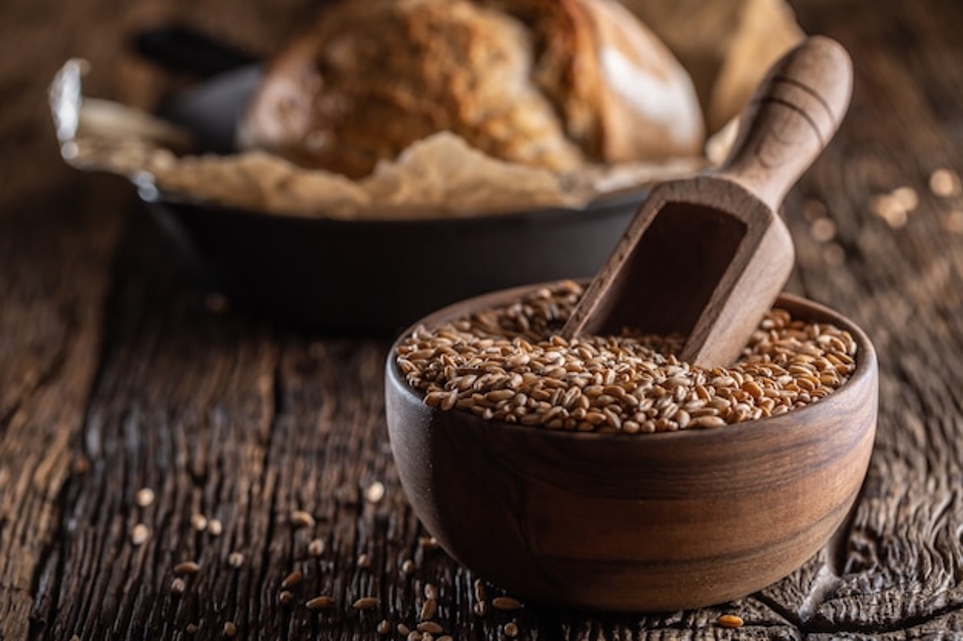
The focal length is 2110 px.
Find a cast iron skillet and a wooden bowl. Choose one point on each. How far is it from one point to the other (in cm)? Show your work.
Cast iron skillet: at (349, 249), depth ~ 70.3 cm
Wooden bowl: at (636, 491), depth ~ 50.7 cm
Difference across the image ~ 10.3 cm
Depth difference = 70.3 - 50.7 = 19.6 cm
Straight-line distance = sqrt(difference across the image**2 + depth difference**2) = sqrt(10.3**2 + 19.6**2) = 22.1 cm
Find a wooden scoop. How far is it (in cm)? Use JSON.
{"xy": [722, 222], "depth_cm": 58.1}
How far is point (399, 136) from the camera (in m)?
0.72
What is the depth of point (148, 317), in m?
0.79
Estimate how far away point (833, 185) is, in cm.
91.3
